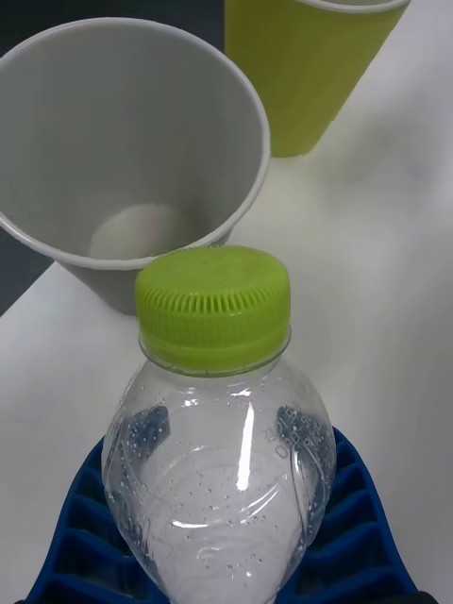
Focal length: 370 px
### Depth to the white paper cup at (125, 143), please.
37.6 centimeters.

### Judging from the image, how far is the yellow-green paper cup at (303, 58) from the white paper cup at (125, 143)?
19.7 centimeters.

